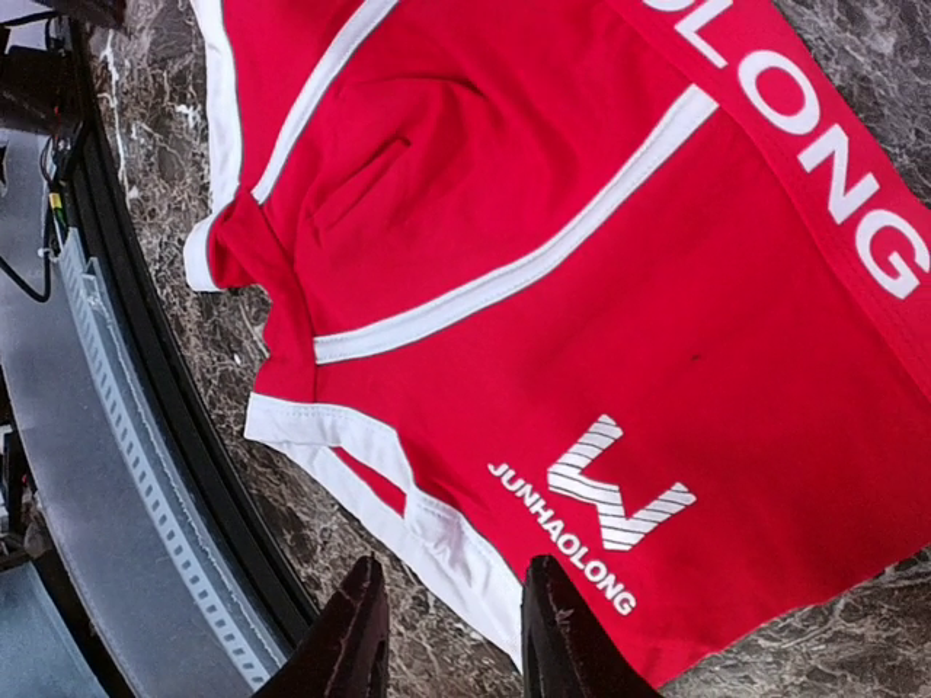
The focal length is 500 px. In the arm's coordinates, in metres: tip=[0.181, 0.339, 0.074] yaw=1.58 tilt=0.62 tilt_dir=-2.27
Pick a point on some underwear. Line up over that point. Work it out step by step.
Underwear: pixel (582, 291)
Spot straight below the gripper: (544, 511)
Offset right in the picture ≈ 0.013 m
Offset up in the picture ≈ 0.065 m
Picture right, in the arm's axes = (cos(yaw), sin(yaw)) = (cos(1.58), sin(1.58)) = (-0.009, 1.000)
Picture up, in the arm's axes = (-sin(yaw), cos(yaw)) = (-1.000, -0.009)
Move = offset right · picture right + offset up · picture up = 0.013 · (-0.009, 1.000) + 0.065 · (-1.000, -0.009) = (-0.065, 0.012) m
New position = tip + move = (0.181, 0.339) + (-0.065, 0.012) = (0.116, 0.351) m
Length of the move = √((-0.065)² + 0.012²) = 0.066 m
Lined up before moving (within 0.02 m)? 0.066 ≥ 0.02, so no
